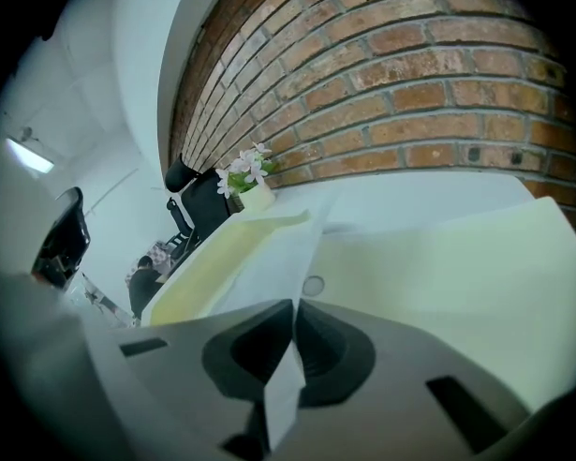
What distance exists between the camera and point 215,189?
0.795 meters

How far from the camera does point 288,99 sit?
28.7cm

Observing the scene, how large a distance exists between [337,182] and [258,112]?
327 millimetres

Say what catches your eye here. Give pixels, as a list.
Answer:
- sheet (267, 257)

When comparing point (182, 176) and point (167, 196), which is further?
point (167, 196)

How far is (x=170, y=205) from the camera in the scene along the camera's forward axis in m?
1.909

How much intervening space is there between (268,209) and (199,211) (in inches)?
30.19

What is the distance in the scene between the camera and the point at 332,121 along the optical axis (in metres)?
0.275

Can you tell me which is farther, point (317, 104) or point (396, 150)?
point (317, 104)

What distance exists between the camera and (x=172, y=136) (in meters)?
0.831

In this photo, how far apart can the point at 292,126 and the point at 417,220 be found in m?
0.374

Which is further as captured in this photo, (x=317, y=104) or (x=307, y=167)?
(x=307, y=167)

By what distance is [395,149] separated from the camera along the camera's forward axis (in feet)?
0.767

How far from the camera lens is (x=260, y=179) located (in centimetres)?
39.4

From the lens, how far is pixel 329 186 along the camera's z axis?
14.63 inches

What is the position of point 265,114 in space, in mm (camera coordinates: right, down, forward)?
(-70, -351, 355)

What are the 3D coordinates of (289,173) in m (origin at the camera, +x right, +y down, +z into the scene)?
(0.006, -0.198, 0.471)

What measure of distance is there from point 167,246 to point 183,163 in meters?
2.129
